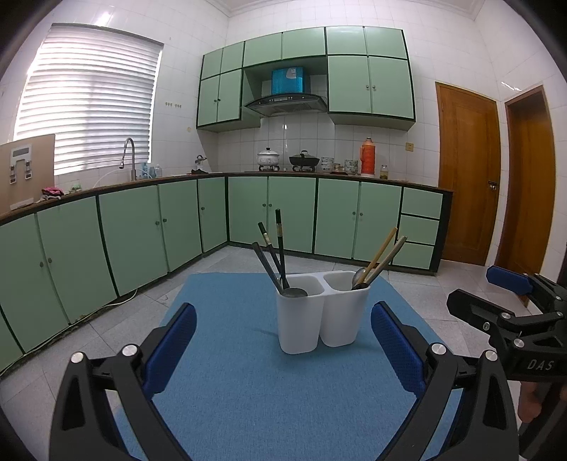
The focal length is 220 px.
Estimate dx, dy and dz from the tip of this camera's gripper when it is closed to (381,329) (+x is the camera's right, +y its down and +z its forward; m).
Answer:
(0.050, 0.010, -0.034)

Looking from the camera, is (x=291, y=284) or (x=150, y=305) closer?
(x=291, y=284)

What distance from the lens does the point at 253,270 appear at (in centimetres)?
177.8

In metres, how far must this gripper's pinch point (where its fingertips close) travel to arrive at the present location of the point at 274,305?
0.367

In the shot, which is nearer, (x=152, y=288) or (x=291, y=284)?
(x=291, y=284)

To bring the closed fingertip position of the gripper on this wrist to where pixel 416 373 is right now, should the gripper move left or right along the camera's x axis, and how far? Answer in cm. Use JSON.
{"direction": "right", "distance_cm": 5.3}

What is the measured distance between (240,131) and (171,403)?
2818mm

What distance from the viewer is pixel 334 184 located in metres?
1.756

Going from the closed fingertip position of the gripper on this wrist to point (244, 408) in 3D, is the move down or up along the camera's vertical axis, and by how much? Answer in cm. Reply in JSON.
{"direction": "down", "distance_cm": 19.4}

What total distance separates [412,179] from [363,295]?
2157mm

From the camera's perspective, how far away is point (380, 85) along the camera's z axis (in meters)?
1.406

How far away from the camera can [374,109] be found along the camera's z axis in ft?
4.936

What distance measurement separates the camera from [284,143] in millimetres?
2331

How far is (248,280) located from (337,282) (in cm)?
27.9

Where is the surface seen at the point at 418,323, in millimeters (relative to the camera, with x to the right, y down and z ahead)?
(300, 182, 393)

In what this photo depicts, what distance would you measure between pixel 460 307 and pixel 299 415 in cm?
24.4

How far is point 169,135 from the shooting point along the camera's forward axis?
187.8cm

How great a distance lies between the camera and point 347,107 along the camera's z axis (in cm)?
158.6

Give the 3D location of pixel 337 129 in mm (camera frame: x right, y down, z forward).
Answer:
(581, -1209, 2074)

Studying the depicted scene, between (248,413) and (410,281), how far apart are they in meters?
1.763

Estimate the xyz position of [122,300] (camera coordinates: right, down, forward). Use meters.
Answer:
(-1.133, 0.411, 1.184)

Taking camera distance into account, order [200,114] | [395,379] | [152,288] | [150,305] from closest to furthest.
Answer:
1. [395,379]
2. [150,305]
3. [152,288]
4. [200,114]

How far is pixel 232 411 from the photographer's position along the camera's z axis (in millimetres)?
225

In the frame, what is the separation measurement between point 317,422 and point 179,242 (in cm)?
169.4

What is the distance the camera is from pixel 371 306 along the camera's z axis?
47.1 cm

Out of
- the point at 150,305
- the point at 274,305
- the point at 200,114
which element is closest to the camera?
the point at 274,305

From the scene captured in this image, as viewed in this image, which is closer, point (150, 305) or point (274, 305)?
point (274, 305)
